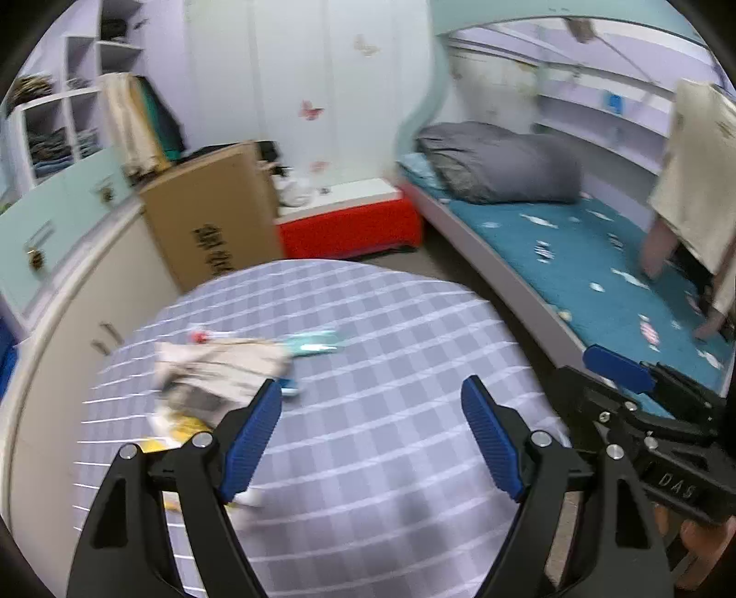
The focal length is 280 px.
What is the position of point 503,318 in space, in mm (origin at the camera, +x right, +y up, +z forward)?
(622, -52, 1229)

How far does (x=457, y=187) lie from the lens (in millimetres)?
1162

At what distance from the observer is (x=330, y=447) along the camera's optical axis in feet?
0.725

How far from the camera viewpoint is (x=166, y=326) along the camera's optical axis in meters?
0.349

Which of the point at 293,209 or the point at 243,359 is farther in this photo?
the point at 293,209

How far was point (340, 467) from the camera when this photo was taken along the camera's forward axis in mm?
208

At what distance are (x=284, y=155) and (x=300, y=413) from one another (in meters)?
1.564

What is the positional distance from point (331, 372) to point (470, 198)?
3.817 feet

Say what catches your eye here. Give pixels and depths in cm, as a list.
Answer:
- red chest (350, 226): 144.3 cm
- teal wrapper (315, 345): 30.0 cm
- checked tablecloth (368, 414): 24.2 cm
- bed (598, 262): 83.1 cm
- cardboard box (207, 216): 85.4 cm
- yellow wrapper (184, 430): 19.3 cm

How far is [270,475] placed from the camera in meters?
0.202

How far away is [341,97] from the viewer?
1260mm

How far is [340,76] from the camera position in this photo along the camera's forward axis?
3.836 ft

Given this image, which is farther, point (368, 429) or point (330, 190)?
point (330, 190)

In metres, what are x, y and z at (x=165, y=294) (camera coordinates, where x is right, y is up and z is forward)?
(-0.795, 0.052, 0.889)

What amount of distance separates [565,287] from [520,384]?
0.696 metres

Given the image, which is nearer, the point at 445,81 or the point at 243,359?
the point at 243,359

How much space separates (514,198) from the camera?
1173 mm

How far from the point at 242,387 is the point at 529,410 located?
263 mm
